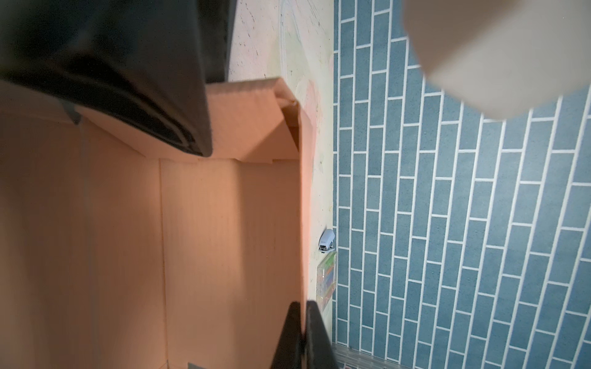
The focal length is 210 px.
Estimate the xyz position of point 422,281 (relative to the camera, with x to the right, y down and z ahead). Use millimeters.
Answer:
(350, 237, 599)

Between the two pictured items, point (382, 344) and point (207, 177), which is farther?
point (382, 344)

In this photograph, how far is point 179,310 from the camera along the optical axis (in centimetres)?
14.5

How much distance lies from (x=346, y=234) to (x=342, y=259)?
3.21 inches

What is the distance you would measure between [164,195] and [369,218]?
56.9cm

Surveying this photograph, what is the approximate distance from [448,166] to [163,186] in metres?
0.600

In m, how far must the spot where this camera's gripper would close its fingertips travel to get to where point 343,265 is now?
0.629

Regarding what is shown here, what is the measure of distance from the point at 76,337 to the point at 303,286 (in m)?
0.111

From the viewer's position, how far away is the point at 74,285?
0.096 metres

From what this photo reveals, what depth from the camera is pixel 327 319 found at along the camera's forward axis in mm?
619

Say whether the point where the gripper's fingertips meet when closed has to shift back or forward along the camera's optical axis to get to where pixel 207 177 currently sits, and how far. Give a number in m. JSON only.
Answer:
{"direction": "forward", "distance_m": 0.038}

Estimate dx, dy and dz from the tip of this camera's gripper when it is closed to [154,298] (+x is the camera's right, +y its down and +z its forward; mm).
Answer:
(-95, 14, 42)

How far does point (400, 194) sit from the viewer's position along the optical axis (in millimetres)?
576

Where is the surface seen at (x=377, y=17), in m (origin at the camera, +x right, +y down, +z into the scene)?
(0.191, -0.408, 0.517)

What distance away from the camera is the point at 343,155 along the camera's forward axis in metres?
0.613

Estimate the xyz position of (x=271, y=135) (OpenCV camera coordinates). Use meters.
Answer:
(-0.013, -0.023, 0.090)

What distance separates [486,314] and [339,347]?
45.5 centimetres

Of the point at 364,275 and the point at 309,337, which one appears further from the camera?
the point at 364,275

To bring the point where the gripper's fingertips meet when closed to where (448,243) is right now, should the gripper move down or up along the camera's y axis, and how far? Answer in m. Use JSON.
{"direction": "down", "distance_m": 0.073}

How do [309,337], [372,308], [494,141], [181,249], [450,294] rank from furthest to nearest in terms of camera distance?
[372,308]
[450,294]
[494,141]
[181,249]
[309,337]

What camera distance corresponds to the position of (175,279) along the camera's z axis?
0.143 metres

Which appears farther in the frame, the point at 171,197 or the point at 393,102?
the point at 393,102

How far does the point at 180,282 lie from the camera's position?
14.2 cm

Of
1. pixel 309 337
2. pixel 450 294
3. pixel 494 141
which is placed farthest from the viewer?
pixel 450 294

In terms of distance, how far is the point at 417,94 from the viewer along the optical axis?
0.516 meters

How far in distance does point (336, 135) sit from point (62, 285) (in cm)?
59.3

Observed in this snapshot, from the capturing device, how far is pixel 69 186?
93 millimetres
